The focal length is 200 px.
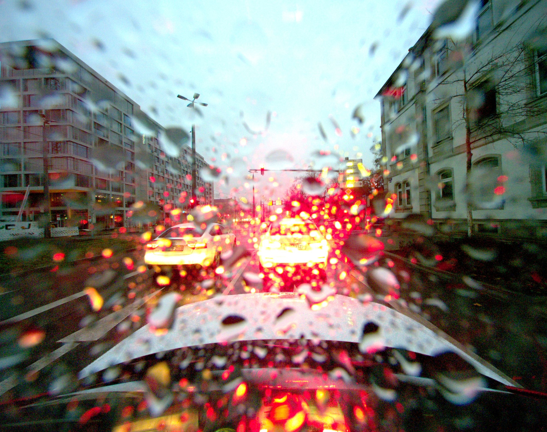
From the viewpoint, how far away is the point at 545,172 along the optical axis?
7687 mm

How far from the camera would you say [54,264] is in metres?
6.47

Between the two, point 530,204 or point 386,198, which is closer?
point 530,204

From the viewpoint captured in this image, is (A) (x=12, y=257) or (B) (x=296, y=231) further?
(A) (x=12, y=257)

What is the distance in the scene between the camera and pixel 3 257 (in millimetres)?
9155

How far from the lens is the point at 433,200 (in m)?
12.9

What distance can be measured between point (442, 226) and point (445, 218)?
2.25 ft

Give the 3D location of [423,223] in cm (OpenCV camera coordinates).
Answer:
(966, 57, 1351)

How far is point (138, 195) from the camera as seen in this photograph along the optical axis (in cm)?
5868

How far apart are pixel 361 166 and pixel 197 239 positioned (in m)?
14.4

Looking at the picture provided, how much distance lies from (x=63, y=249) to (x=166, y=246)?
10861 mm

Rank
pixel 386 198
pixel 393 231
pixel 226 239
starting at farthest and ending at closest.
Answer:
pixel 386 198 → pixel 393 231 → pixel 226 239

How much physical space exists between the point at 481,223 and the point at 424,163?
198 inches

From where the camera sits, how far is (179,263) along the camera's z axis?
5.09 meters

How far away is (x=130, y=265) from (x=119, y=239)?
48.4 feet

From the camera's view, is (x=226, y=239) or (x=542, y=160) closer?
(x=226, y=239)

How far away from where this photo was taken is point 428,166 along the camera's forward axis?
13021mm

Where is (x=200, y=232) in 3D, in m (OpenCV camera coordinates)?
(-2.04, 0.46, 5.43)

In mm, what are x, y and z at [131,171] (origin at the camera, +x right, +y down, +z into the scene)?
(-40225, -11693, 56286)

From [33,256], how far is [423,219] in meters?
20.9

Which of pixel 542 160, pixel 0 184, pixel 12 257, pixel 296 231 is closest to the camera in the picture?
pixel 296 231

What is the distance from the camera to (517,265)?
4750 millimetres

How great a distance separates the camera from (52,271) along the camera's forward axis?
244 inches
